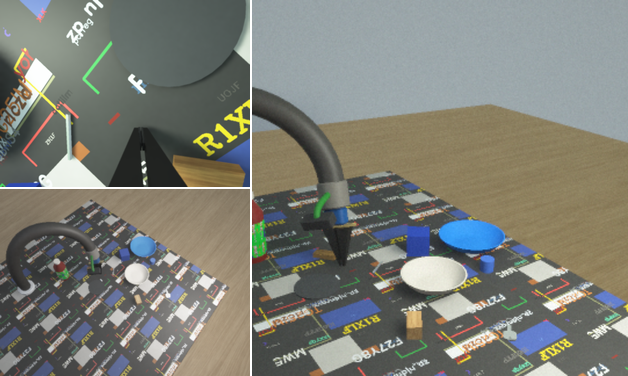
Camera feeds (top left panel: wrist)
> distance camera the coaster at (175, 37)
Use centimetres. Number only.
11.6
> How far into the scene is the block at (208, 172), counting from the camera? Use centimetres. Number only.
12.6
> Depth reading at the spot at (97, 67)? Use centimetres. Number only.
14.1
